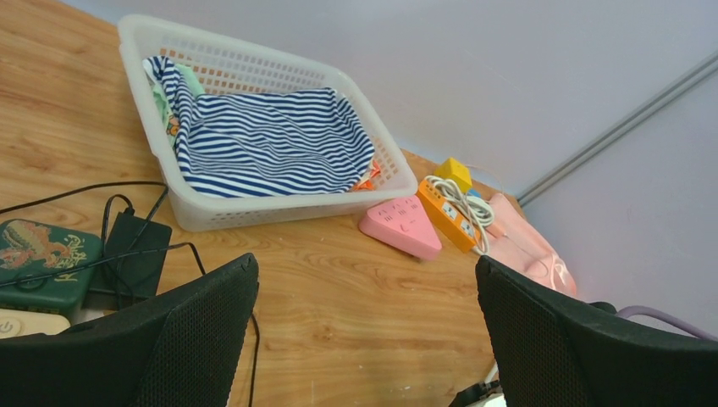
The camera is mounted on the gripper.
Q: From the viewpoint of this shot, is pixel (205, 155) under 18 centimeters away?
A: nope
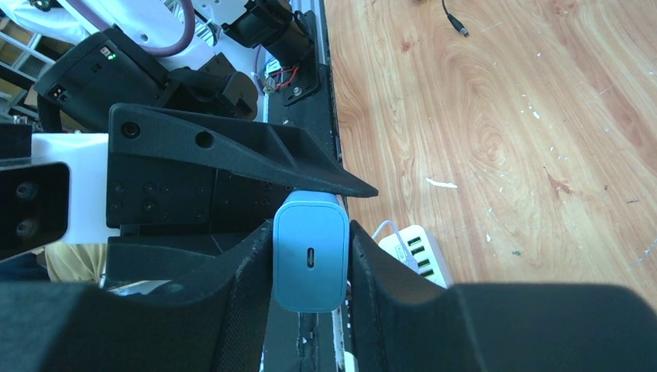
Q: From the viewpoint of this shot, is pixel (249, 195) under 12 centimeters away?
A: nope
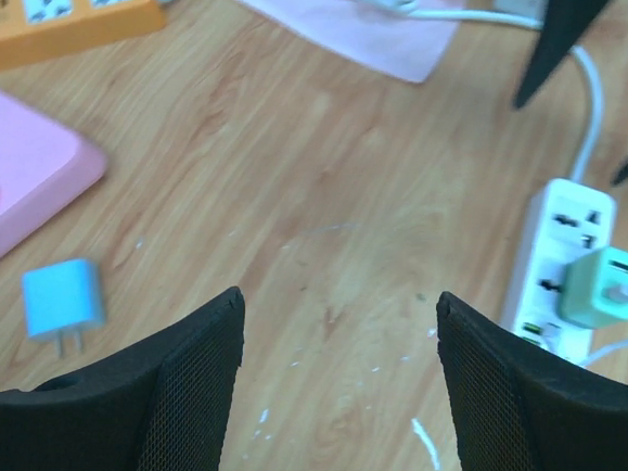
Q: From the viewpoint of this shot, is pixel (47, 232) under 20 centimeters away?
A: nope
